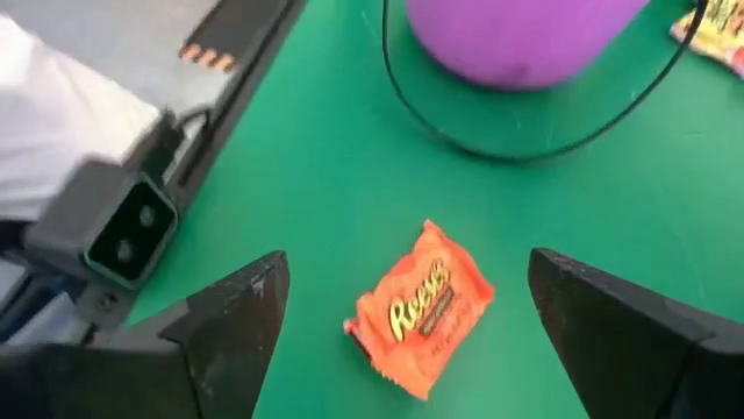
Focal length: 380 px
[request] In the image, which direction should the yellow packet located at x=716, y=42 be nudged to increase its distance from the orange packet located at x=422, y=309, left or right?
[reply] Right.
[request] Which way should the yellow packet located at x=716, y=42 slide to reach the farther side edge of the photo, right or left?
[reply] Left.
